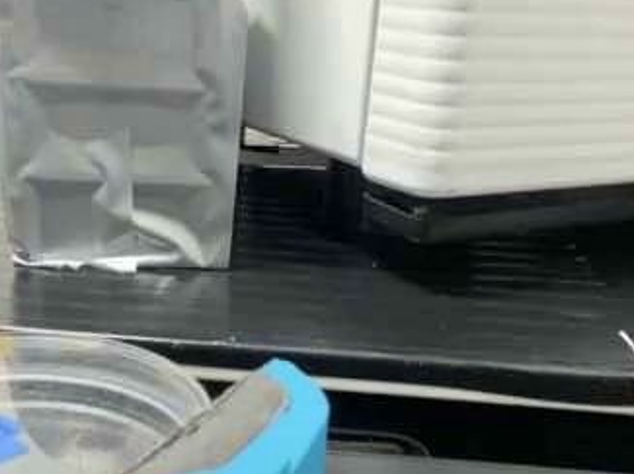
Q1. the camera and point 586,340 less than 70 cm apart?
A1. Yes

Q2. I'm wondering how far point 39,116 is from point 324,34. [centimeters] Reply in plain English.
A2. Around 12 cm.

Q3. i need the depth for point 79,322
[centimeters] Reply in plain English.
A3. Roughly 28 cm from the viewpoint.

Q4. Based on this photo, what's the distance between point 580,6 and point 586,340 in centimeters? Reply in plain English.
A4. It's about 11 cm.

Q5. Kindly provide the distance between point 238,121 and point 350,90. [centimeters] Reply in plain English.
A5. Best guess: 5 cm.

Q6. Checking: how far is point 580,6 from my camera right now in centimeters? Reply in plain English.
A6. Approximately 31 cm.

